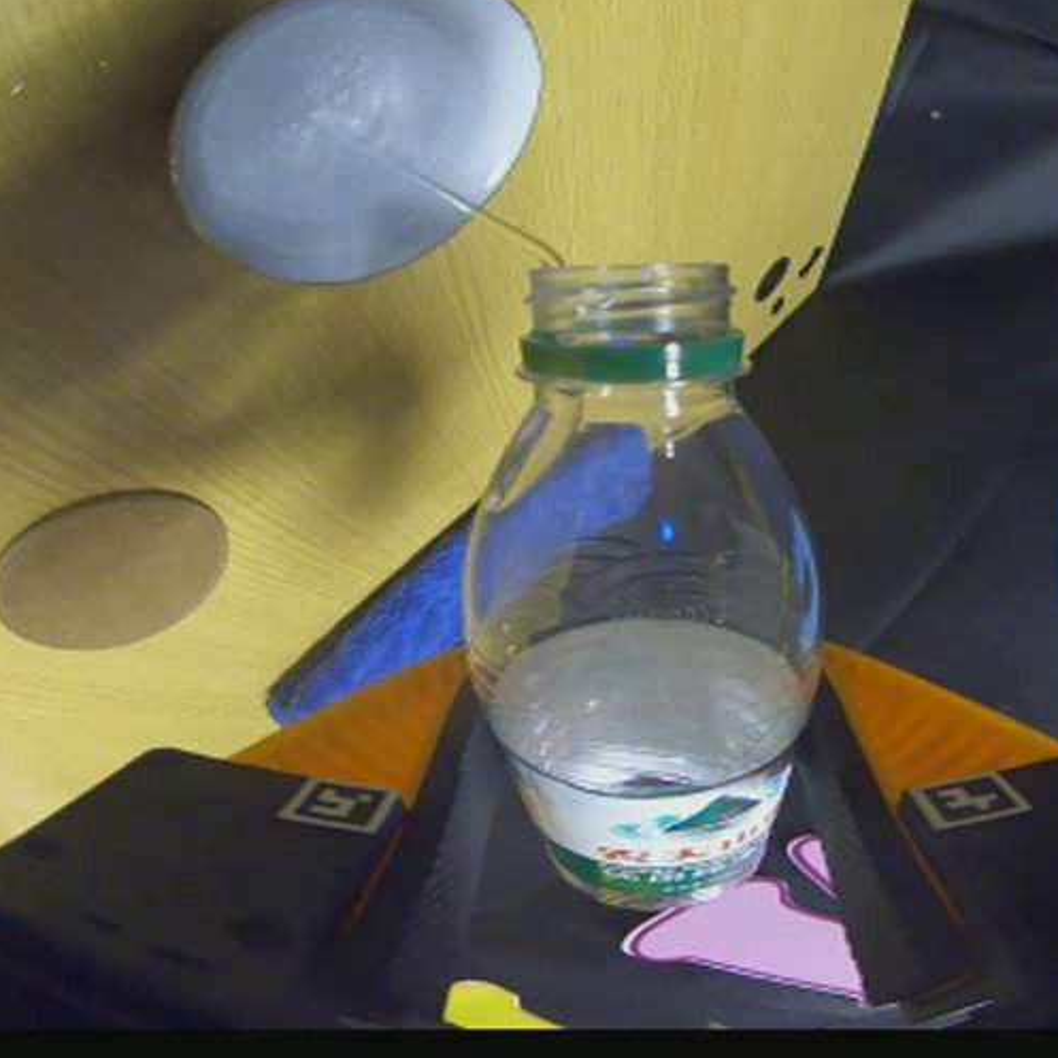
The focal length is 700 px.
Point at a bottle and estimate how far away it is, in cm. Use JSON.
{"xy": [635, 567], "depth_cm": 10.1}
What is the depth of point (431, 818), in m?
0.080
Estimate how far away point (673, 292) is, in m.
0.098
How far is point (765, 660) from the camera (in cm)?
10.5
